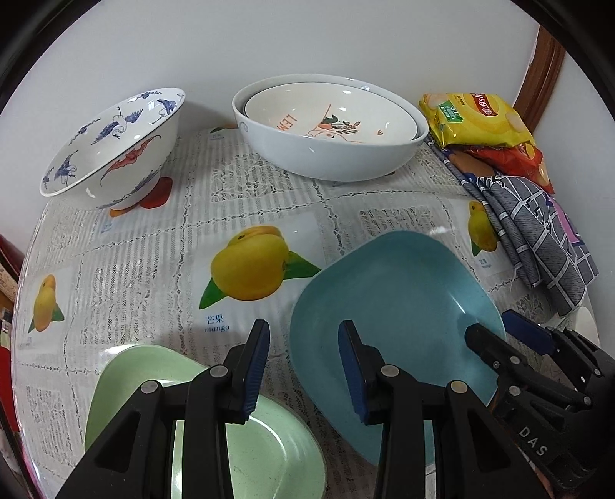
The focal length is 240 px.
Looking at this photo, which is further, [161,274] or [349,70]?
[349,70]

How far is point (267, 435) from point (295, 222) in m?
0.15

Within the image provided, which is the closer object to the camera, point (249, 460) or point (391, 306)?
point (249, 460)

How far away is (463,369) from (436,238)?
0.386 ft

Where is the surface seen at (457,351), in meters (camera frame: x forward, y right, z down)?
(0.138, 0.112, 0.061)

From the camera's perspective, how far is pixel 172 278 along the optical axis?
6.21 inches

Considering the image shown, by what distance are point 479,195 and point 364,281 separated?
8.19 inches

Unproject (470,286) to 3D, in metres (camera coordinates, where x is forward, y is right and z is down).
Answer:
(0.142, 0.123, 0.014)

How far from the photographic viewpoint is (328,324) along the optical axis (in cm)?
14.2

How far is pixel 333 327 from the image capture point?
14.2 cm

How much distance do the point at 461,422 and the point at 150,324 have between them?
18.2 cm

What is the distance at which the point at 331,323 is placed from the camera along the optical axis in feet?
0.47

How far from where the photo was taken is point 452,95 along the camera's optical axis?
0.749ft

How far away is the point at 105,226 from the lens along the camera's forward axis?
0.592 ft

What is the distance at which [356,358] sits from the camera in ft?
0.28

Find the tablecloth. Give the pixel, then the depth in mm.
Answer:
(238, 199), 200 mm

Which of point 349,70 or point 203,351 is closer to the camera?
point 203,351

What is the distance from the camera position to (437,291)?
0.16m
